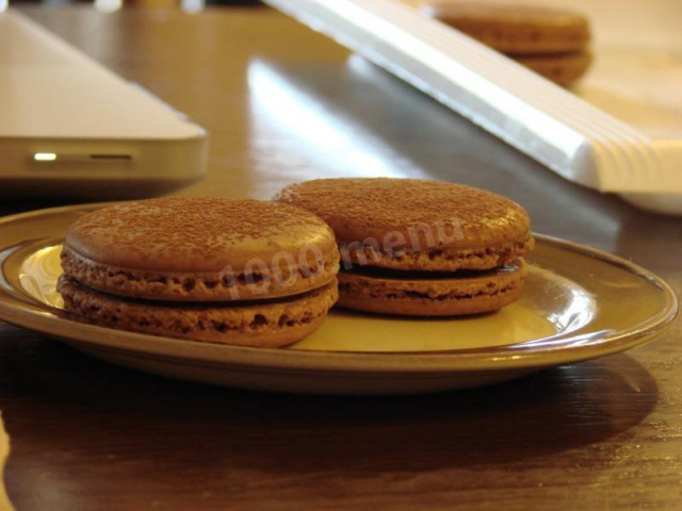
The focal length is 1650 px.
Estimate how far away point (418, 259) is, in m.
0.350
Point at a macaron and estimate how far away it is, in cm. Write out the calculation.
Position in the image: (203, 269)
Endpoints: (62, 263), (335, 276)
Span in pixels = √((335 - 62)² + (276 - 263)²) = 273 px
Real span ≈ 5.1 cm
Distance from the camera = focal length · real span / span in pixels = 1650 · 5.1 / 273 = 30.8 cm
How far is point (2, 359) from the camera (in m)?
0.319
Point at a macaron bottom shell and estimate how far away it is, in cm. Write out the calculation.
Position in the image: (205, 316)
Endpoints: (66, 310), (322, 320)
Span in pixels = √((322 - 66)² + (320 - 310)²) = 256 px
Real span ≈ 4.8 cm
Distance from the camera = focal length · real span / span in pixels = 1650 · 4.8 / 256 = 30.9 cm
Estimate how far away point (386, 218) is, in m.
0.348
